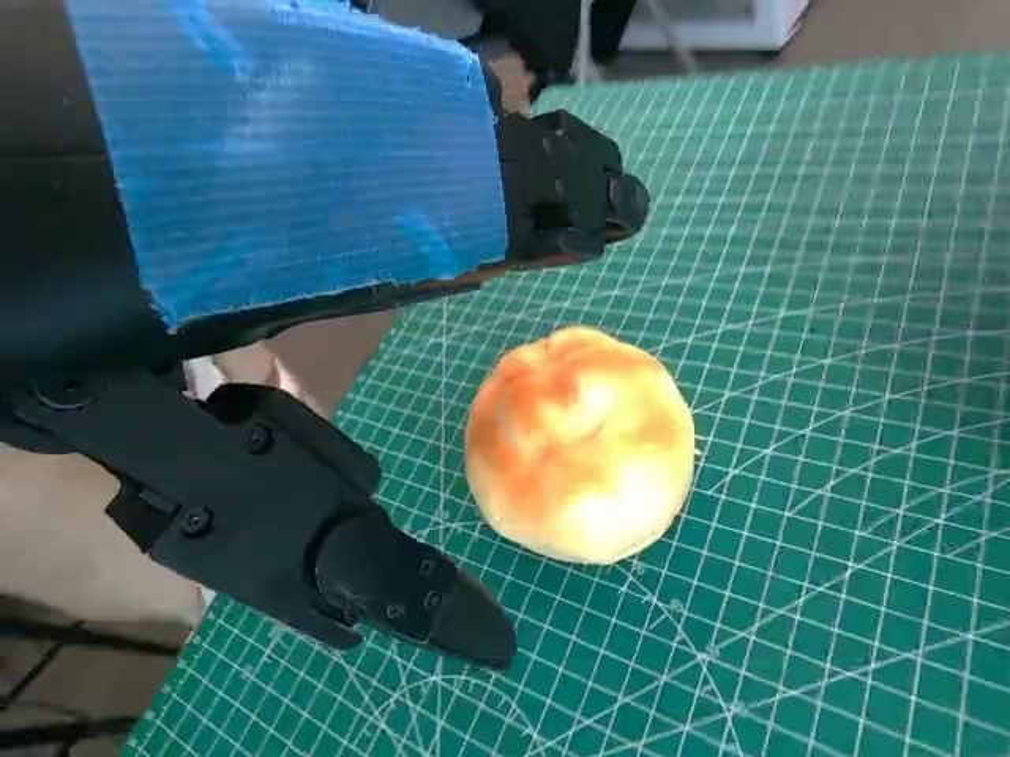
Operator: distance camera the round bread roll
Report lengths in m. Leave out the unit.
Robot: 0.180
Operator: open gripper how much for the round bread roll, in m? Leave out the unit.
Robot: 0.075
